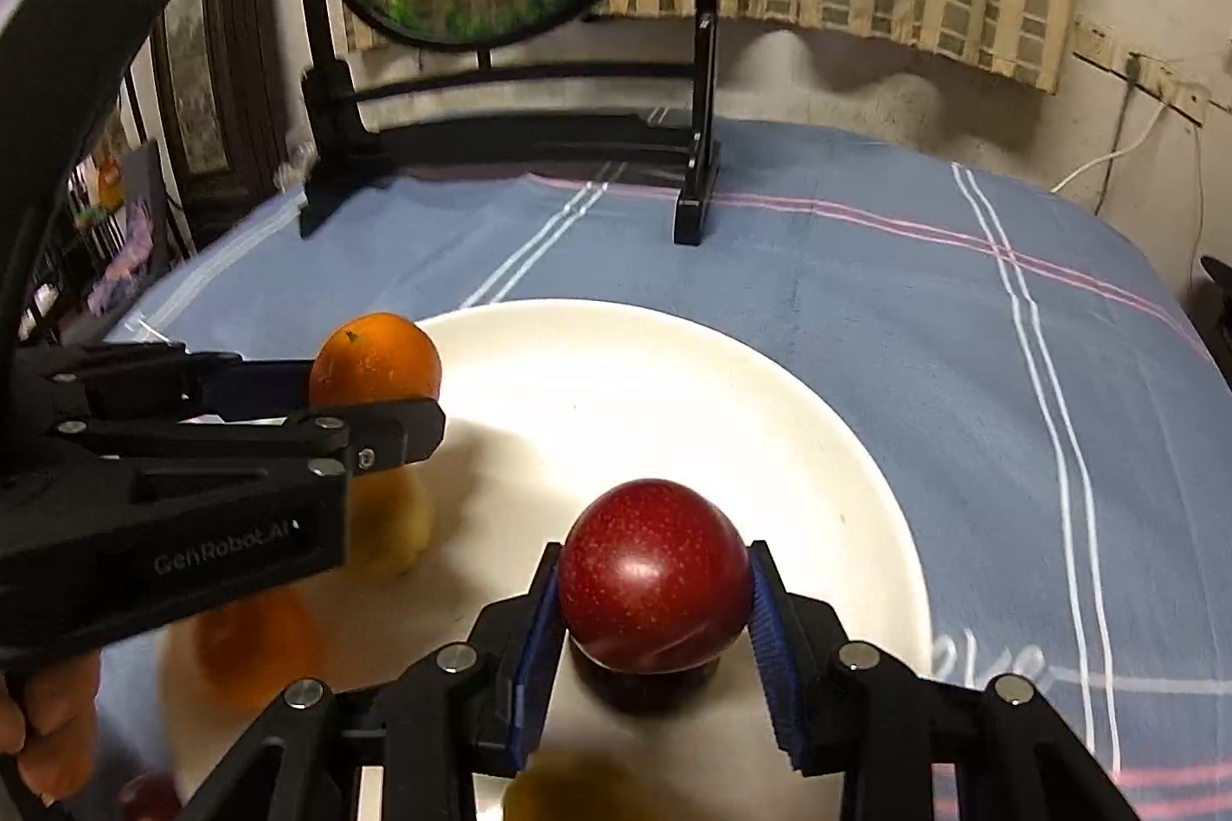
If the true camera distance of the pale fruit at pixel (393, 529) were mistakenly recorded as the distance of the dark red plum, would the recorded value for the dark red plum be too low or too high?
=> too high
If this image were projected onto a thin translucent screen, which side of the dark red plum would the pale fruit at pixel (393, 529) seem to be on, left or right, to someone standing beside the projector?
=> left
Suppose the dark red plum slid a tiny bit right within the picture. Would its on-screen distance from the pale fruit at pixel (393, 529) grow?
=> yes
